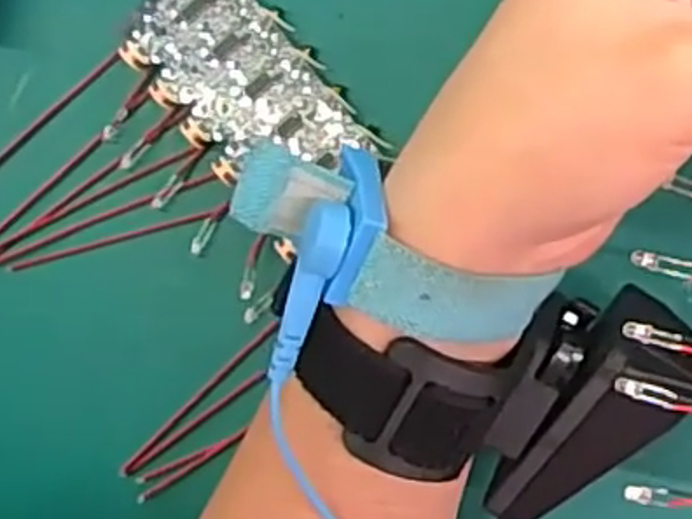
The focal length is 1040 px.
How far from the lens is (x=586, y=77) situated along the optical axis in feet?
0.618

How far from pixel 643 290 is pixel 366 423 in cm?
8.1

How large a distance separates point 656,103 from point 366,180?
0.216ft

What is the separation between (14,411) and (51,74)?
5.58 inches

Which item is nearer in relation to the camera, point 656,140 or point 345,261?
point 656,140

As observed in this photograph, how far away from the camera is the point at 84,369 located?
0.429 m

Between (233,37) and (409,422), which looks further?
(233,37)

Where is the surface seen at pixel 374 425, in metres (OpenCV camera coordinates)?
(0.007, 0.037, 0.235)

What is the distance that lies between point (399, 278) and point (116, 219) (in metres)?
0.155

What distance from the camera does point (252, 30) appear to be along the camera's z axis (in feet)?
1.044

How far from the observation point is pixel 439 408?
22.9 cm

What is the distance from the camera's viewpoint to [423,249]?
8.28 inches

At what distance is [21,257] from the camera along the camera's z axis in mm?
353

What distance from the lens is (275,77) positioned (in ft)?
1.043

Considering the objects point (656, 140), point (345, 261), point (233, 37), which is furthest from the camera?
point (233, 37)

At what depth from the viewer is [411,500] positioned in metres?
0.262

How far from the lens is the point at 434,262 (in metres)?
0.211

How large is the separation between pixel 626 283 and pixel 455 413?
0.063 meters

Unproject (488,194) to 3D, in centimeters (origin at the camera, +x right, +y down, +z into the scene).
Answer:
(2.9, -1.3, 20.3)

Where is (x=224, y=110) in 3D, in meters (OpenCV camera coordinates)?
(-0.037, -0.046, 0.322)

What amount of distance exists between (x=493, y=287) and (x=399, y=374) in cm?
2.8

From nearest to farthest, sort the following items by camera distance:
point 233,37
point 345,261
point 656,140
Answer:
point 656,140, point 345,261, point 233,37

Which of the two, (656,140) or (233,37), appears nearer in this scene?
(656,140)
